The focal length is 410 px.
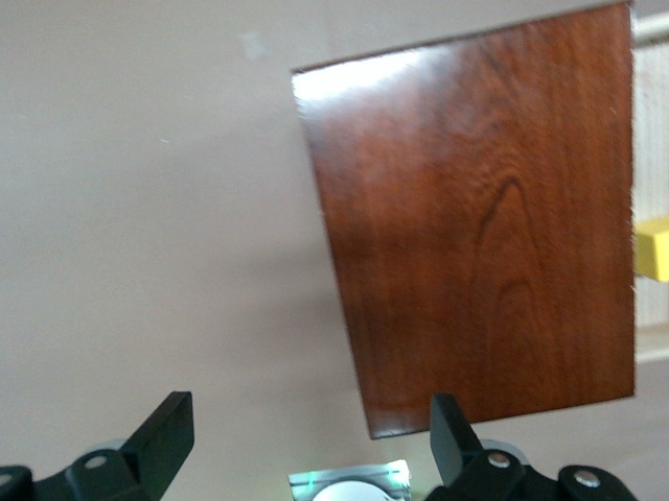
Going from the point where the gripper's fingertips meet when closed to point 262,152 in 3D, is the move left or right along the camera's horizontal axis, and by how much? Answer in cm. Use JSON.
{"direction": "left", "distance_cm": 8.6}

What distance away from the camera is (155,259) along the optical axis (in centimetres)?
55.8

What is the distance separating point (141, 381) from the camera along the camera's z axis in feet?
1.99

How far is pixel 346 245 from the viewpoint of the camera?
1.118 ft

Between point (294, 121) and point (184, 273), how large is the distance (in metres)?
0.26

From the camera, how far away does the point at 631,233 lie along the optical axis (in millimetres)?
336

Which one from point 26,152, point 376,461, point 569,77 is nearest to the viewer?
point 569,77

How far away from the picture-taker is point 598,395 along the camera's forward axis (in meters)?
0.38

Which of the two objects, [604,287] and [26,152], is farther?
[26,152]

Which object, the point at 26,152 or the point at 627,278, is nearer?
the point at 627,278

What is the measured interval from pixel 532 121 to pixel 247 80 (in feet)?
1.12

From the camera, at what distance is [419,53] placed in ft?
1.00

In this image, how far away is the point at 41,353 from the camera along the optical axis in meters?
0.60

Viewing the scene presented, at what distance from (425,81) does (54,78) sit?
0.47m

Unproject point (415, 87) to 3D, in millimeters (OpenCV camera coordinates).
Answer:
(60, -129, 309)

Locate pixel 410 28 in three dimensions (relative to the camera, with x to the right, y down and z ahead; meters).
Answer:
(0.088, -0.274, 0.487)

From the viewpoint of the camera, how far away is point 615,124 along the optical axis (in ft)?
1.03

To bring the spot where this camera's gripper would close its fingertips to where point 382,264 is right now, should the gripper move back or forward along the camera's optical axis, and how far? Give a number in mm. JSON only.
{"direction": "forward", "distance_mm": 180}

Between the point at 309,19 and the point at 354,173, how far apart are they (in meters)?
0.27

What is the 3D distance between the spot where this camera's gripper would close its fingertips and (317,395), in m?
0.47

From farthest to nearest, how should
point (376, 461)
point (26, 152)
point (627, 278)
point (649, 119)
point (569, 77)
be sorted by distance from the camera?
point (376, 461), point (26, 152), point (649, 119), point (627, 278), point (569, 77)

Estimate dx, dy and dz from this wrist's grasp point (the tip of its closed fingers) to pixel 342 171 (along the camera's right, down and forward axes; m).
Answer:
(0.014, -0.129, 0.161)

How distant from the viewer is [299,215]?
54.1cm

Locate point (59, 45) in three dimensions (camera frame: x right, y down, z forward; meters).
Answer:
(-0.341, -0.257, 0.492)

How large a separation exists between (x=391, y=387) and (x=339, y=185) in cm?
19.2

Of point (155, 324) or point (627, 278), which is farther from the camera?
point (155, 324)

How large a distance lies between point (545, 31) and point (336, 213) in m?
0.21
